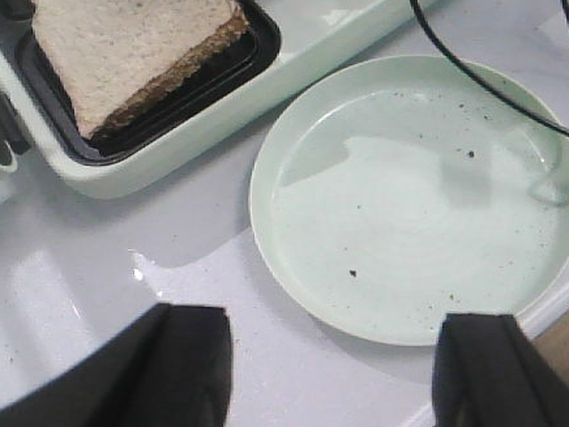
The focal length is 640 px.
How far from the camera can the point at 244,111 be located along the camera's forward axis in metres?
0.375

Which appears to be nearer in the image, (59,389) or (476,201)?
(59,389)

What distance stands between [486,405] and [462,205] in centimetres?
29.4

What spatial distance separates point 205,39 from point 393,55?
144 mm

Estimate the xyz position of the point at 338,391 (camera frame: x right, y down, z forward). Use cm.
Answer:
(2.8, 9.3, 33.5)

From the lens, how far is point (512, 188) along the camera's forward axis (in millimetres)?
367

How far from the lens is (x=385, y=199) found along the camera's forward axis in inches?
14.92

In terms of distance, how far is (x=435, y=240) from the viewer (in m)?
0.361

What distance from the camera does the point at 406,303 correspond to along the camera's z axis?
34.7 centimetres

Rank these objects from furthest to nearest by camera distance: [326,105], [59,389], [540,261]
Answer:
[326,105] → [540,261] → [59,389]

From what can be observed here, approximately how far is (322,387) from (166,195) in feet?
0.511

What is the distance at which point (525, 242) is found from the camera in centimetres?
35.0

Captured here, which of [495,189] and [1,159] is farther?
[495,189]

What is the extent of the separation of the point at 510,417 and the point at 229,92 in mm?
297

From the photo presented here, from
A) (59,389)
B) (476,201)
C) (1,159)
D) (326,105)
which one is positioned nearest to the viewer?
(59,389)

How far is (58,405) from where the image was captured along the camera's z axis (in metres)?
0.082

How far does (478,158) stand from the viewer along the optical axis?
1.249ft

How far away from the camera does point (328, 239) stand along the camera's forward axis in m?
0.373

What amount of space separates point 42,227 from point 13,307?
0.051 metres

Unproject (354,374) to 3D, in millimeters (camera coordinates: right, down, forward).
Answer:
(37, 85, 338)

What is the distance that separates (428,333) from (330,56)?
0.565 feet

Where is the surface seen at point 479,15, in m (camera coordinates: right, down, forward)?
(0.134, -0.136, 0.434)

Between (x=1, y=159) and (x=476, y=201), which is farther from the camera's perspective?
(x=476, y=201)
